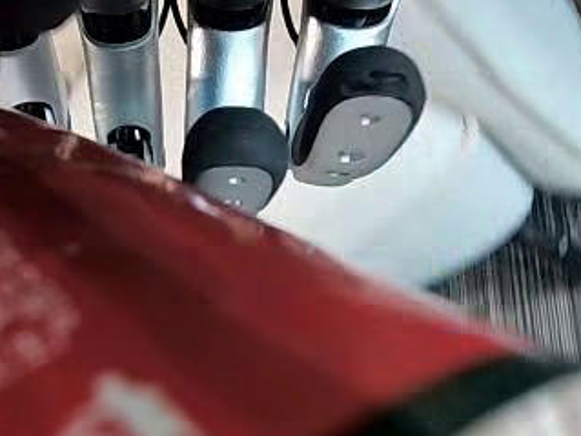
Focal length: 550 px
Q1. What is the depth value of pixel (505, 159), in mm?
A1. The camera is 404 mm from pixel (505, 159).

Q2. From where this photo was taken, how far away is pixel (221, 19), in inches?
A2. Estimated at 3.7 in.

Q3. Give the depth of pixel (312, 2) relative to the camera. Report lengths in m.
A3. The camera is 0.090 m from pixel (312, 2).

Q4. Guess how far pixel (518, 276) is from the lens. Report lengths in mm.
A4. Roughly 650 mm.

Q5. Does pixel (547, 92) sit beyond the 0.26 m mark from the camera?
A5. yep

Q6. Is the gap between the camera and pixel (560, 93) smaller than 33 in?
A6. yep

